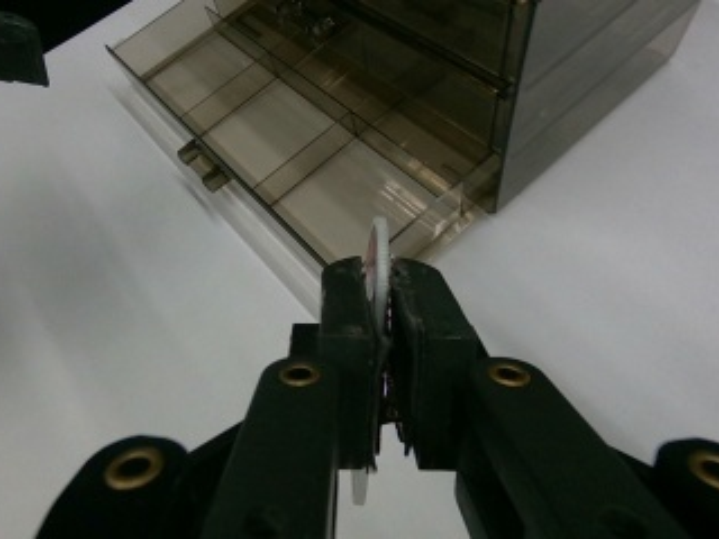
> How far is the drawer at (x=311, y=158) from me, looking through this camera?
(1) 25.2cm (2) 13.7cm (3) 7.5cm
(1) 25.2cm
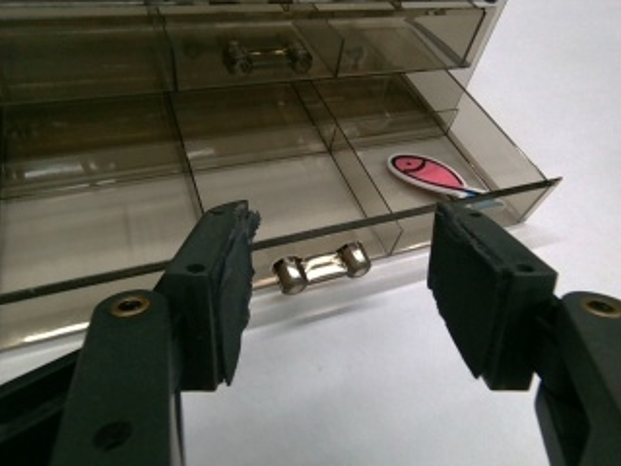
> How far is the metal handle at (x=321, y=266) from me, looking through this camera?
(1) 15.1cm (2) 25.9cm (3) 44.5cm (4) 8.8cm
(1) 15.1cm
